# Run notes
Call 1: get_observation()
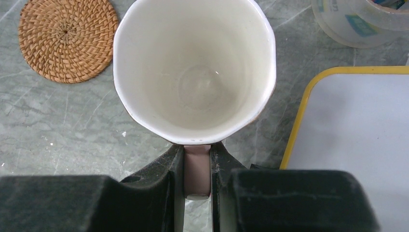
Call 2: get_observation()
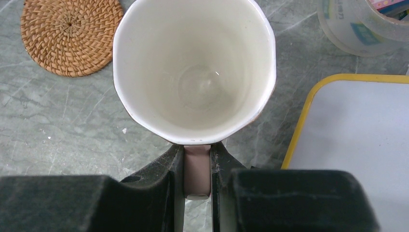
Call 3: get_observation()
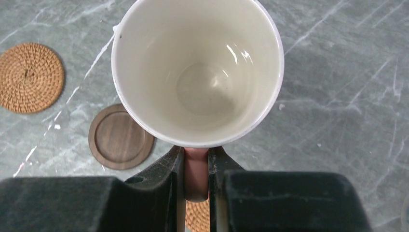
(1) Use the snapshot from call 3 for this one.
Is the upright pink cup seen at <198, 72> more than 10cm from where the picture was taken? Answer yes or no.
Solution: Yes
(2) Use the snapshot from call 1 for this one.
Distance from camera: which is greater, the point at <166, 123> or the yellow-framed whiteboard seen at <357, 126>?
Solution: The yellow-framed whiteboard seen at <357, 126> is the more distant one.
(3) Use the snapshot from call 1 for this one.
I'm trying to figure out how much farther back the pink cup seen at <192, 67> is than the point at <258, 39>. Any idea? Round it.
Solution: Estimated 5cm.
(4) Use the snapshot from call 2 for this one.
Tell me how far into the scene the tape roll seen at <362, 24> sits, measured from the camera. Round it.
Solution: Maybe 19cm.
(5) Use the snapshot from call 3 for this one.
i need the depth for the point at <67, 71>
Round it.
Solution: That's 30cm.
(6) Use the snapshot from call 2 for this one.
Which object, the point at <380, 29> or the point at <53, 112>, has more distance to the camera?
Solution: The point at <53, 112> is further.
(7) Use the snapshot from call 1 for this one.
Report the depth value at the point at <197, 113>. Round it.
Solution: Around 16cm.
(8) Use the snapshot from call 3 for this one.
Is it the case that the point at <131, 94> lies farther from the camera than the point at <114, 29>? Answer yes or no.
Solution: No
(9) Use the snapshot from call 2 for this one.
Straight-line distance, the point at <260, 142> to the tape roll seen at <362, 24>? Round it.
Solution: That's roughly 14cm.
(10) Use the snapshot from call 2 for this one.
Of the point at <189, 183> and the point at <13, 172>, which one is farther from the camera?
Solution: The point at <13, 172> is further away.
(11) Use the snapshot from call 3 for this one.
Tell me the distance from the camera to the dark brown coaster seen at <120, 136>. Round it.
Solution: Close to 28cm.
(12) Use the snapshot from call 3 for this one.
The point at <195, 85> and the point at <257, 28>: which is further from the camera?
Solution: It's the point at <195, 85>.
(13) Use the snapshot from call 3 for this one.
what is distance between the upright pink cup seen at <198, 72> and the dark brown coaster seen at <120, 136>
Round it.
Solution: Around 17cm.
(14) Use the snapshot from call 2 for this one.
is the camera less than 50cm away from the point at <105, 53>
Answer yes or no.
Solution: Yes
